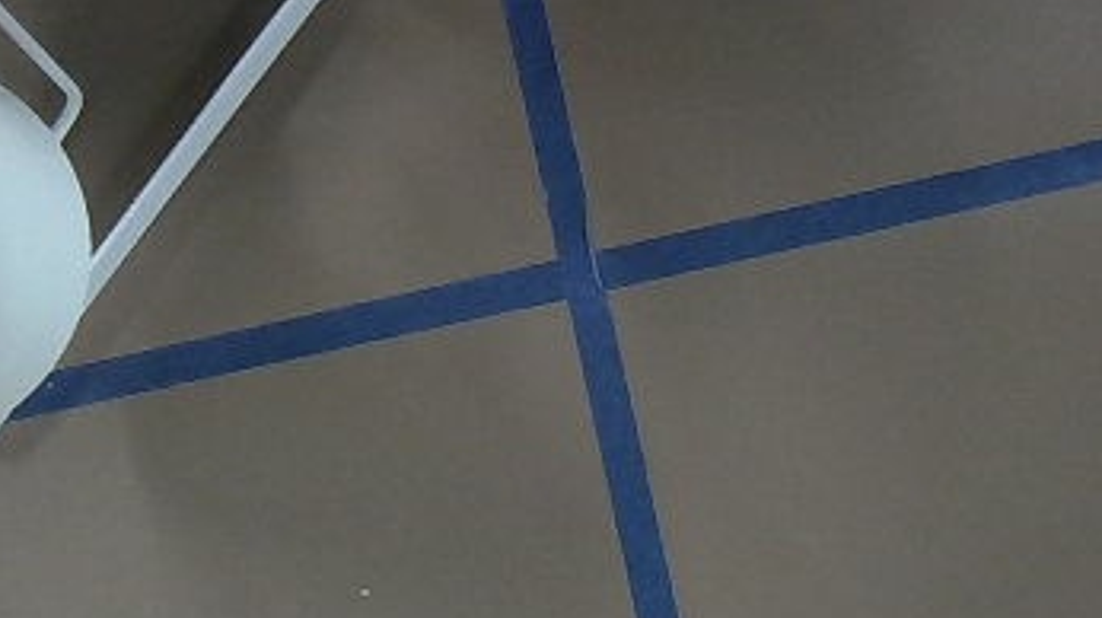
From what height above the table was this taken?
36 cm
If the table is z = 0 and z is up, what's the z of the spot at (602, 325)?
0 cm
